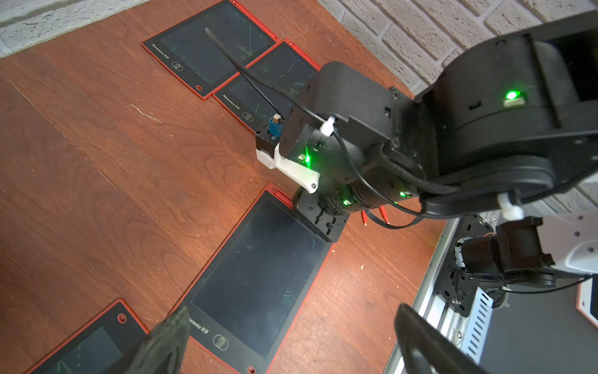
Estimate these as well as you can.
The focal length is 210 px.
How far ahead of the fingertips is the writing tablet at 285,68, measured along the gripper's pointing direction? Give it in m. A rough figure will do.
0.42 metres
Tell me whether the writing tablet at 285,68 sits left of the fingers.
yes
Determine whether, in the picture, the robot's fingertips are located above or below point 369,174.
below
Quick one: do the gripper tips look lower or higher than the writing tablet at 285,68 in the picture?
lower
